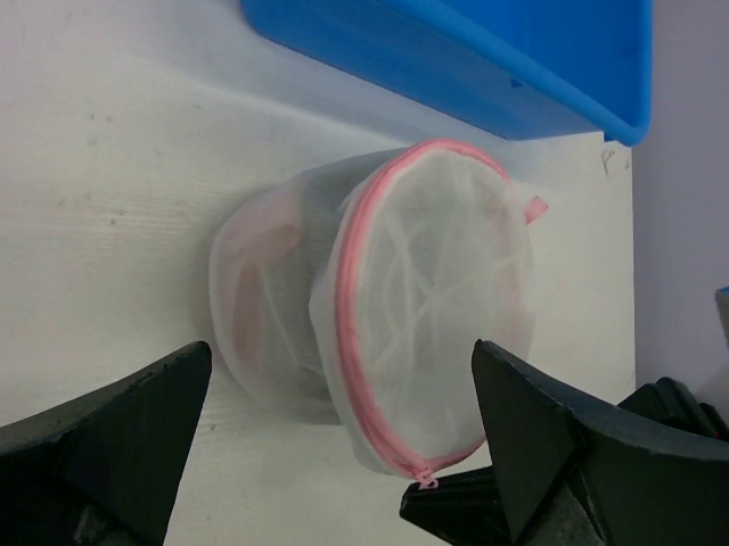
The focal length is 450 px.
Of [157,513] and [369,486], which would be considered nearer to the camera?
[157,513]

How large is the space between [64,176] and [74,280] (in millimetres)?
55

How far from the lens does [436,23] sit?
0.786ft

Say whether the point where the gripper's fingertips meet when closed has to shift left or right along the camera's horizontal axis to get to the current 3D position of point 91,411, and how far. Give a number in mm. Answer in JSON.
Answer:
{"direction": "left", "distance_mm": 48}

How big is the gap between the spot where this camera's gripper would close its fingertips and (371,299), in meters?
0.04

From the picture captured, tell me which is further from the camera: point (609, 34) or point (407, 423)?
point (609, 34)

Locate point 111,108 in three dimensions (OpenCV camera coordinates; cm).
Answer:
(-14.8, -9.5, 24.8)

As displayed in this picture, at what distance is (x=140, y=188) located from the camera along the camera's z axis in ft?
0.84

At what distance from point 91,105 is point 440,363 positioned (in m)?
0.23

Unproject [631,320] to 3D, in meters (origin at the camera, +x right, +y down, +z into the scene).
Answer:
(0.402, 0.068, 0.682)

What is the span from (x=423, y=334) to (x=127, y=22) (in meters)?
0.25

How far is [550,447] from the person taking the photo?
91 mm

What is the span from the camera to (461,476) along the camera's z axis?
20.3cm

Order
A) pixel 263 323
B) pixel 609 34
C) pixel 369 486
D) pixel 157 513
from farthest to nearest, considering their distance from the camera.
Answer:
pixel 609 34 → pixel 369 486 → pixel 263 323 → pixel 157 513

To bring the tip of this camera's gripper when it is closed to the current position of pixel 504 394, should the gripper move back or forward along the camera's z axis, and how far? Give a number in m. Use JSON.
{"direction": "back", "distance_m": 0.028}

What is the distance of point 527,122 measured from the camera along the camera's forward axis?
16.11 inches

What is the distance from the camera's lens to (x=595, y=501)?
0.07 m

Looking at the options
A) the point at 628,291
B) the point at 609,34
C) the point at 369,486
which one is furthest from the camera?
the point at 628,291

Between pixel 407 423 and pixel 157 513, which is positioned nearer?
pixel 157 513

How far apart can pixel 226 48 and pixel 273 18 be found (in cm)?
3.9

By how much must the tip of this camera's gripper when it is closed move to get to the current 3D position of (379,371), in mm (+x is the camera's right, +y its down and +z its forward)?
(12, 17, 44)

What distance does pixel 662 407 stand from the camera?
0.17 m

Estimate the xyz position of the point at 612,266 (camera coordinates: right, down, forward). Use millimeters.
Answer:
(350, -14, 643)

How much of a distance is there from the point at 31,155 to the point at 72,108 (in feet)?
0.11

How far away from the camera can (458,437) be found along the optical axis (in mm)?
215

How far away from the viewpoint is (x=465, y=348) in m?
0.23

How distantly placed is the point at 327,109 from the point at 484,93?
4.92 inches
